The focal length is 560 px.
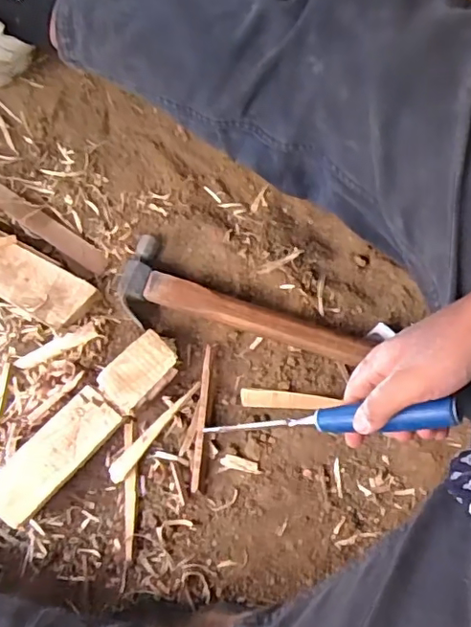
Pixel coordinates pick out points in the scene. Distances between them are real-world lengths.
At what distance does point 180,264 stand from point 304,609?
0.350m

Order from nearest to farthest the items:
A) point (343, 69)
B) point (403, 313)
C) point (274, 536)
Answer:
point (343, 69) < point (274, 536) < point (403, 313)

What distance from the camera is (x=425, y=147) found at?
40.1 cm

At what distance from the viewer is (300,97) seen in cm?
44.9

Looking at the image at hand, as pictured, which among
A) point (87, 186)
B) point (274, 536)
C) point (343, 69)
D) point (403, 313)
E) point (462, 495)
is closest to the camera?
point (462, 495)

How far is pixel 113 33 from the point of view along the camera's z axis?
1.725 ft

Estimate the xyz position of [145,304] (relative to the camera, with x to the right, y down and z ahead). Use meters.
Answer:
(-0.093, -0.009, 0.583)

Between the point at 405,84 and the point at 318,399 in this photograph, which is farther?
the point at 318,399

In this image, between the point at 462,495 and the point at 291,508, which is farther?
the point at 291,508

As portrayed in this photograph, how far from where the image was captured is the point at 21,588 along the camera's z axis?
1.787 ft

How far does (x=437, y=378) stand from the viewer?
14.46 inches

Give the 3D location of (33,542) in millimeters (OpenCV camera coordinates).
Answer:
(-194, 219, 537)

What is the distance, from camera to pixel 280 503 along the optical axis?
19.89 inches

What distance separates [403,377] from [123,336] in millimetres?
311

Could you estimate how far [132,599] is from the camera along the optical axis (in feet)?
1.638

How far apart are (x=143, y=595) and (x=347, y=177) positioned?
0.405m

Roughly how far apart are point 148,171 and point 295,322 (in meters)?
0.249

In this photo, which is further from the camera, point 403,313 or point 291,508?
point 403,313

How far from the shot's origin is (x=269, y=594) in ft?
1.574

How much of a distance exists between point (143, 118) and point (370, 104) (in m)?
0.316

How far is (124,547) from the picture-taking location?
0.512 metres

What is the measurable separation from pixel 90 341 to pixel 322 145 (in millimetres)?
296

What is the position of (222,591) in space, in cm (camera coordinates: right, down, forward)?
(-1.1, 24.0, 48.5)
